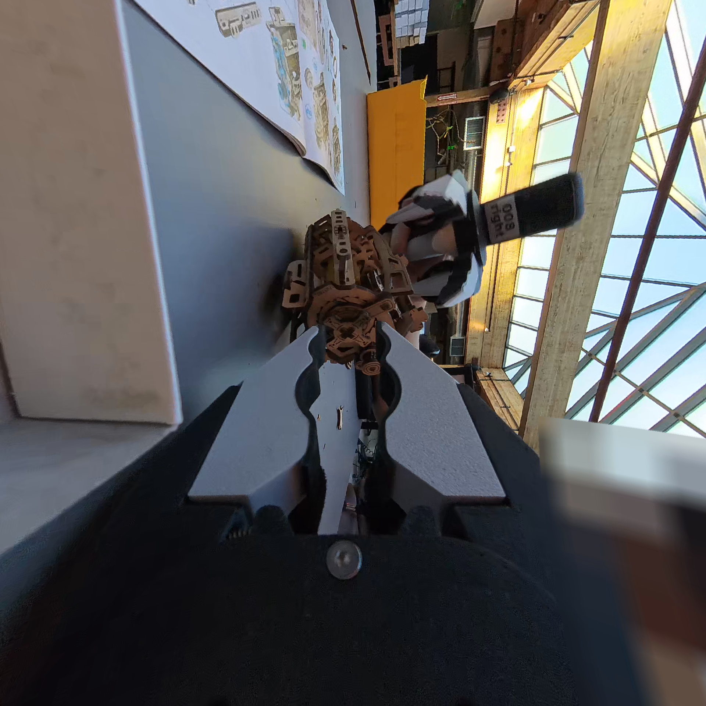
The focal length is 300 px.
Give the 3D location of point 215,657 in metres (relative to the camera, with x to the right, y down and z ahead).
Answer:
(-0.019, 0.042, 0.040)

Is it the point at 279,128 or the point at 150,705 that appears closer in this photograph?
the point at 150,705

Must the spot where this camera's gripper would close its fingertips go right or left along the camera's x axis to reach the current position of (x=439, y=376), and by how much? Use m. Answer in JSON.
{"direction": "right", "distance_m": 0.029}

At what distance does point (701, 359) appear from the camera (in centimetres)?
453.1

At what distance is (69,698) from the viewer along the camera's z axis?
38 millimetres

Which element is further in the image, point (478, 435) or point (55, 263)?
point (478, 435)

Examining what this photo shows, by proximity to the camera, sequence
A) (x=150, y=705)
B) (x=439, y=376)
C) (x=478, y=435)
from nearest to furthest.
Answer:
(x=150, y=705) < (x=478, y=435) < (x=439, y=376)

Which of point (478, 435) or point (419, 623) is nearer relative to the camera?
point (419, 623)

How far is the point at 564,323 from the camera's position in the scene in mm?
4417

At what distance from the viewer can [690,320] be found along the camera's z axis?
4.76 m

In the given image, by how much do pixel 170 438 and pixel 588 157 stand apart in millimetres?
5146

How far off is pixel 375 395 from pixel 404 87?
530 mm

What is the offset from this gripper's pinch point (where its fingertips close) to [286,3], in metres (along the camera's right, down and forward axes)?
(-0.034, -0.170, 0.003)

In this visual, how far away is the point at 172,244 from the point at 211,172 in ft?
0.12

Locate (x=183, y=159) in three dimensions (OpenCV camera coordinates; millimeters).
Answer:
(-55, -62, 95)

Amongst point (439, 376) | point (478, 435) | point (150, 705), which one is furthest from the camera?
point (439, 376)

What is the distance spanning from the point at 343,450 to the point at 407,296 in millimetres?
255

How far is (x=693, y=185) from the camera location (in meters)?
4.17

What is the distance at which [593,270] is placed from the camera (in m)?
4.09

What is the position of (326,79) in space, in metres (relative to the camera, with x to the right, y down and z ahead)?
(-0.023, -0.241, 0.262)

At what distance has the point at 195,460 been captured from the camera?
0.234 ft

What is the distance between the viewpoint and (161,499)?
63mm

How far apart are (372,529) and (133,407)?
42.8 cm

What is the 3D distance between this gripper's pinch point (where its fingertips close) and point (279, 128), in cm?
11.2

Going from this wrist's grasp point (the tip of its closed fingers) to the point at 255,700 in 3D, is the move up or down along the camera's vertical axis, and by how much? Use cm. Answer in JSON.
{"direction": "down", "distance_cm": 5.8}

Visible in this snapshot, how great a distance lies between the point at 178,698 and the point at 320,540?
24 millimetres

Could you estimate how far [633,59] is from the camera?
317.5 centimetres
